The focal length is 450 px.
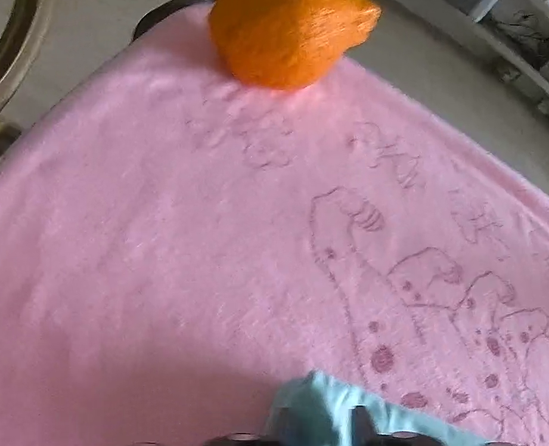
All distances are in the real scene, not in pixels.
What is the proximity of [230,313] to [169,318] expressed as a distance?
0.028 metres

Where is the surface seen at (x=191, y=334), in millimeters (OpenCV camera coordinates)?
(-36, 46, 181)

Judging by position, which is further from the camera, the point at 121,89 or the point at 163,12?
the point at 163,12

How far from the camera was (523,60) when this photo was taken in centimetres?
173.5

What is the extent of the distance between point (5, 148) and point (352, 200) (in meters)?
0.211

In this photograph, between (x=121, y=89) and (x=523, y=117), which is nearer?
(x=121, y=89)

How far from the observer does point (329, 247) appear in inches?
9.59

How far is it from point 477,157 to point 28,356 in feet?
1.274

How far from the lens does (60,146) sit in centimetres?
21.4

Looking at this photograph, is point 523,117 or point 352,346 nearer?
point 352,346

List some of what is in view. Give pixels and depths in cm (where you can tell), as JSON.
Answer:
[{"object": "orange fruit", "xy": [291, 24], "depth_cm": 25.5}, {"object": "garment", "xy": [327, 417]}]

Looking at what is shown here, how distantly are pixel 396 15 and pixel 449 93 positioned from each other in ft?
1.854

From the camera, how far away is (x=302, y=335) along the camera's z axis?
202mm

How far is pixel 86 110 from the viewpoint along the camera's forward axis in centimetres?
23.6

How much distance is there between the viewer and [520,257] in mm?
327

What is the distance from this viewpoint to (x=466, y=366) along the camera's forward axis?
0.756 ft

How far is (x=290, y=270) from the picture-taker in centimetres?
22.2

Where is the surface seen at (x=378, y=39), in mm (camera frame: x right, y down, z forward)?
(362, -702, 1536)
